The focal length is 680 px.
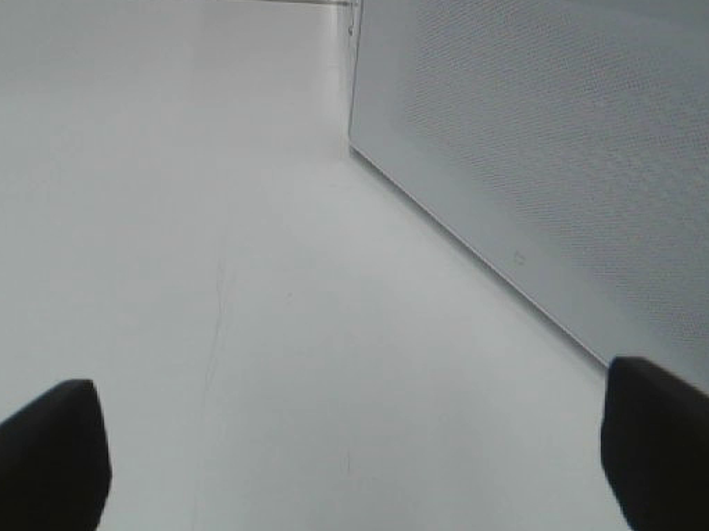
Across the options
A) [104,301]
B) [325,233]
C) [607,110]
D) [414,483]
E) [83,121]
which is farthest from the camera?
[83,121]

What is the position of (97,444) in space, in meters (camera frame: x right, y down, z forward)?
(-0.044, 0.031, 0.119)

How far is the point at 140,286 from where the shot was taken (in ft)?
1.463

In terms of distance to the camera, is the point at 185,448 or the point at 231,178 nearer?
the point at 185,448

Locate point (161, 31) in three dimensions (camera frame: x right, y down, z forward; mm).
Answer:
(-179, -218, 636)

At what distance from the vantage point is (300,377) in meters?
0.410

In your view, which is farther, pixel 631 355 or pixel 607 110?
pixel 631 355

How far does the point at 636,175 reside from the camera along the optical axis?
1.123 ft

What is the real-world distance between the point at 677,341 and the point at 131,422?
11.83 inches

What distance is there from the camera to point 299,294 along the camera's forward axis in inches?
17.70

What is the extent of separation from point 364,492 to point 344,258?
0.163 m

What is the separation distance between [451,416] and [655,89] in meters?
0.206

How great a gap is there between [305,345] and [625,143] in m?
0.215

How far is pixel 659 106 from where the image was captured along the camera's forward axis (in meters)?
0.316

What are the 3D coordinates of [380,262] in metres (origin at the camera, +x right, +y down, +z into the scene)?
(0.018, -0.002, 0.471)

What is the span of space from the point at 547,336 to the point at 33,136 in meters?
0.409

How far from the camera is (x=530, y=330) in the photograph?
1.450 feet

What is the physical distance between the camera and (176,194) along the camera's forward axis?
50.0 cm

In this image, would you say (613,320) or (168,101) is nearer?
(613,320)

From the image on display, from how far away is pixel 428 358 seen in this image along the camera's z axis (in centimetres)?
42.5

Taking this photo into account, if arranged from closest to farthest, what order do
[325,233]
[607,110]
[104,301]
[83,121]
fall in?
[607,110]
[104,301]
[325,233]
[83,121]

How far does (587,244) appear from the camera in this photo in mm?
389

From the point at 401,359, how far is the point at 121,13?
17.73 inches
